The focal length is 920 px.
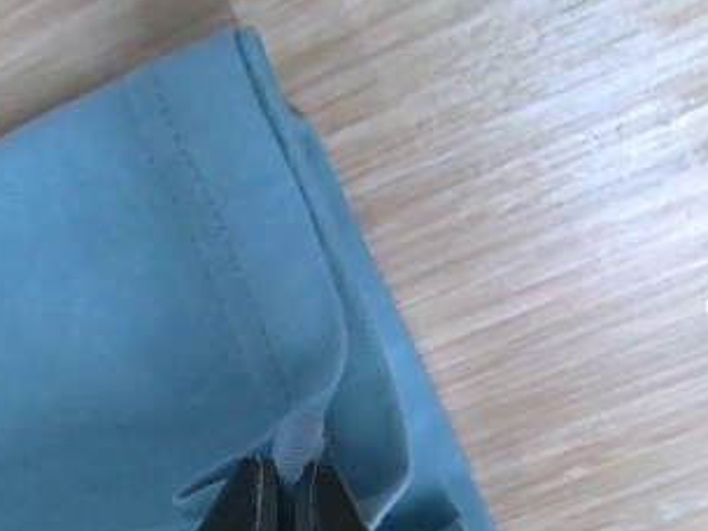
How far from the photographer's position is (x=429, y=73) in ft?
0.631

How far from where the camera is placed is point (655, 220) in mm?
204

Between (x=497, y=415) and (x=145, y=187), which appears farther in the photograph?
(x=497, y=415)

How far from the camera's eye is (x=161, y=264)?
197 mm

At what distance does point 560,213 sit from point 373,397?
0.187ft

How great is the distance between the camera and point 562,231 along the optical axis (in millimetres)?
204

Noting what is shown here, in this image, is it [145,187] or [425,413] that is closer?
[145,187]

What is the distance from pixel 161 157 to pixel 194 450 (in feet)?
0.224

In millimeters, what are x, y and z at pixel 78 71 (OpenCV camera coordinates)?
(-57, -40, 189)

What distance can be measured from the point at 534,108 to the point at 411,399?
0.070 metres

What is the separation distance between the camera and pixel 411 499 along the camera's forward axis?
21.8 cm

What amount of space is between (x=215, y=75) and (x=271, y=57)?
0.012 m

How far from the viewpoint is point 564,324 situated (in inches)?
8.32

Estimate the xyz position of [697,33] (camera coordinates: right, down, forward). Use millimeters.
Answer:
(68, -46, 192)

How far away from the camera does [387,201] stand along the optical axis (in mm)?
201

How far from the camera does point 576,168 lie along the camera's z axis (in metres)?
0.200

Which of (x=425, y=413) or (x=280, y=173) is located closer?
(x=280, y=173)

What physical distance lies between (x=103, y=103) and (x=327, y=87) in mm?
46

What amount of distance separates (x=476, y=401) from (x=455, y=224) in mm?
44

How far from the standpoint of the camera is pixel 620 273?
0.208 metres

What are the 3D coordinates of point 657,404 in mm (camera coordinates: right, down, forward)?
(72, 33, 219)
